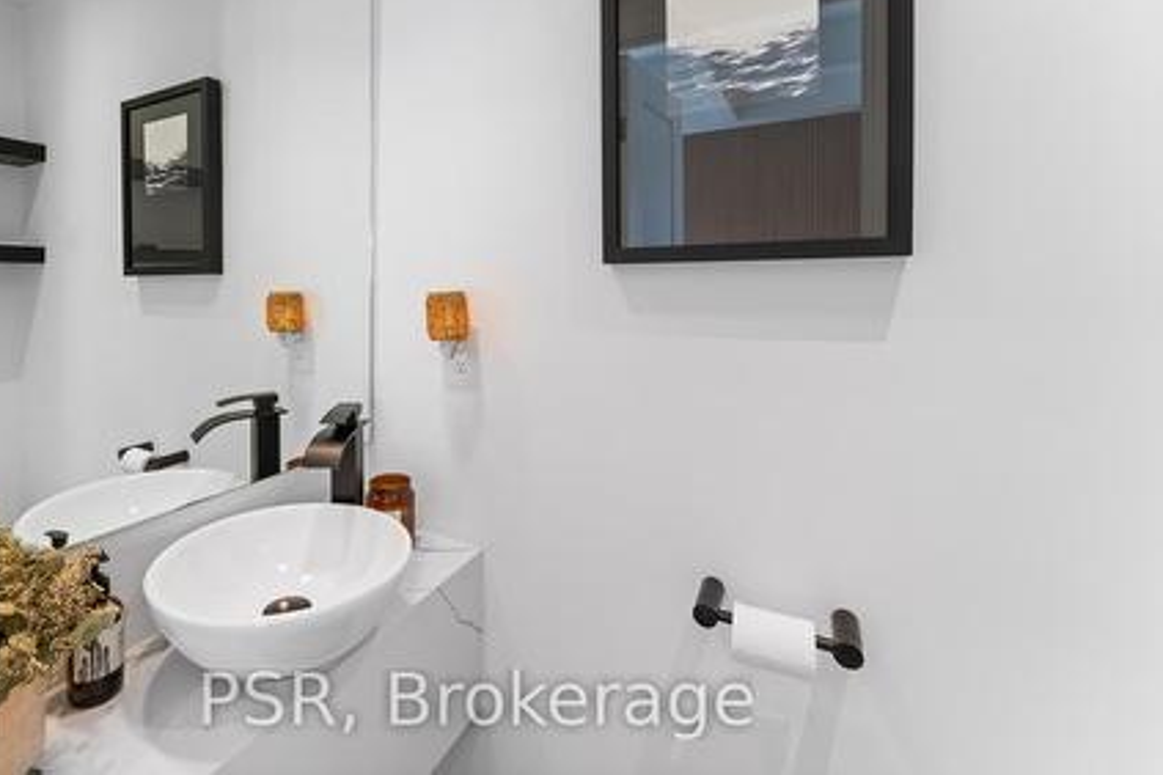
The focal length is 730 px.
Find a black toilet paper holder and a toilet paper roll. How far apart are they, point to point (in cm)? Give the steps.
Black toilet paper holder: at (831, 644), depth ≈ 76.1 cm
Toilet paper roll: at (773, 641), depth ≈ 77.4 cm
Difference across the image ≈ 5.5 cm
Depth difference = 77.4 - 76.1 = 1.3 cm
Distance = sqrt(difference across the image^2 + depth difference^2) = sqrt(5.5^2 + 1.3^2) = 5.7 cm
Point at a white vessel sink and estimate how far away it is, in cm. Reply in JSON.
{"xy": [279, 586], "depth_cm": 93.5}
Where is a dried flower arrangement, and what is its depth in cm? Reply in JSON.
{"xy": [26, 608], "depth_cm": 62.5}
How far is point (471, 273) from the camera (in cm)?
105.1
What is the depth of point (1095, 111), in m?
0.696
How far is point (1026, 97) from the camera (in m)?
0.720
